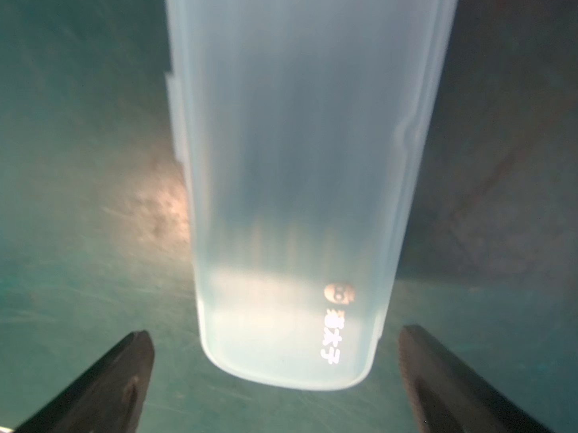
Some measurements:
What's farther from the viewpoint: the point at <570, 291> or the point at <525, 129>?
Answer: point at <570, 291>
the camera and the point at <337, 232> less than 0.06 m apart?
Answer: nope
How much further away from here is the point at <173, 299> than the point at <95, 137>, in meters? Number only.
Answer: 0.030
Check if the point at <214, 404> is closer to camera than the point at <511, 408>.
Answer: nope
Report the point-to-point distance between the point at <525, 129> and the point at <95, 137>. Give it in meters. Number only.
Answer: 0.157
Estimate the distance that separates the point at <173, 299> and the point at <511, 408>. Give it in meters. Number only.
Answer: 0.126
